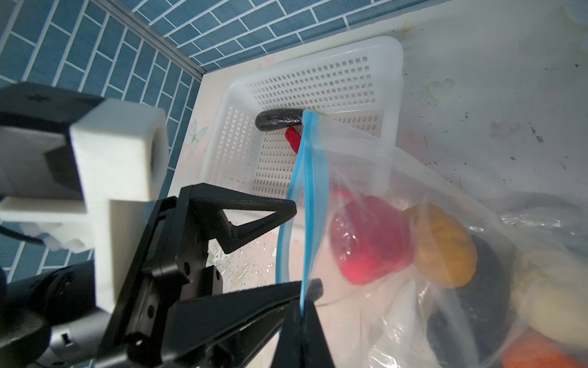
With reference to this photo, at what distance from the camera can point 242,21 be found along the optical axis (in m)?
0.522

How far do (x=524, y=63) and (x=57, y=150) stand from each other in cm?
45.9

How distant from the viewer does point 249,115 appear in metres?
0.468

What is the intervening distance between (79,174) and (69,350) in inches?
3.37

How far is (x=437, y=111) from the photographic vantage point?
32.0 cm

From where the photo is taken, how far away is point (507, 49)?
292 mm

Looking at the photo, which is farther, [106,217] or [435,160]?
[435,160]

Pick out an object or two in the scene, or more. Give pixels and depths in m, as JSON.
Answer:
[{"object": "white perforated basket", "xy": [318, 57], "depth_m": 0.330}]

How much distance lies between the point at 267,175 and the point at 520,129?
413 mm

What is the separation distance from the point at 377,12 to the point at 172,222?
53.0 centimetres

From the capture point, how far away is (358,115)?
1.270ft

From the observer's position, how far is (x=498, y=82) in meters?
0.289

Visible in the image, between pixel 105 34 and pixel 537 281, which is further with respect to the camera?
pixel 105 34

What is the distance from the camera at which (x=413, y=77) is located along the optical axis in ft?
1.152

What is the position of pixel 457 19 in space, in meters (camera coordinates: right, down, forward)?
(0.256, -0.263, 0.336)

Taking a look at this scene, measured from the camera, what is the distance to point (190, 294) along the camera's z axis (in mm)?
118

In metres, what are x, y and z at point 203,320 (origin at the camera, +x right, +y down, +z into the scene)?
(-0.043, 0.053, 0.093)

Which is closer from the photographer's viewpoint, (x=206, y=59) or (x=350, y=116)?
(x=350, y=116)
